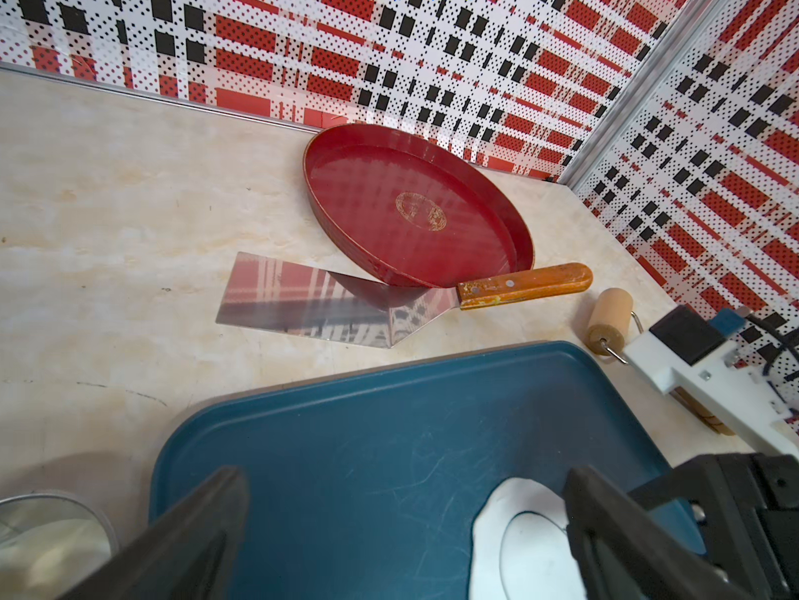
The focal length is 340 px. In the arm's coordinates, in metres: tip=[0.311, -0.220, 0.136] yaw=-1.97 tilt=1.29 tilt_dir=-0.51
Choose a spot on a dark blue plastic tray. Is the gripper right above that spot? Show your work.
Dark blue plastic tray: at (374, 459)
Spot straight below the gripper: (319, 567)
Gap right in the picture ≈ 0.025 m
Gap up in the picture ≈ 0.053 m
Picture right, in the arm's axes = (cos(yaw), sin(yaw)) = (cos(-1.97), sin(-1.97)) = (-0.389, -0.921)
Picture up, in the arm's axes = (-sin(yaw), cos(yaw)) = (0.921, -0.389)
Move = gap right · picture right + gap up · picture up = 0.025 · (-0.389, -0.921) + 0.053 · (0.921, -0.389) = (0.039, -0.044) m
Goal = tip + move = (0.311, -0.220) + (0.039, -0.044) = (0.350, -0.264) m
Length of the move = √(0.039² + (-0.044)²) = 0.059 m
Lined up (within 0.02 m)? 0.059 ≥ 0.02, so no
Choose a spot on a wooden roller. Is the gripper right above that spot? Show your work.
Wooden roller: at (607, 326)
Spot straight below the gripper: (319, 567)
Gap right in the picture ≈ 0.271 m
Gap up in the picture ≈ 0.211 m
Picture right, in the arm's axes = (cos(yaw), sin(yaw)) = (cos(-1.97), sin(-1.97)) = (-0.389, -0.921)
Picture up, in the arm's axes = (-sin(yaw), cos(yaw)) = (0.921, -0.389)
Move = gap right · picture right + gap up · picture up = 0.271 · (-0.389, -0.921) + 0.211 · (0.921, -0.389) = (0.089, -0.332) m
Goal = tip + move = (0.311, -0.220) + (0.089, -0.332) = (0.400, -0.552) m
Length of the move = √(0.089² + (-0.332)²) = 0.344 m
Lined up (within 0.02 m)? 0.344 ≥ 0.02, so no
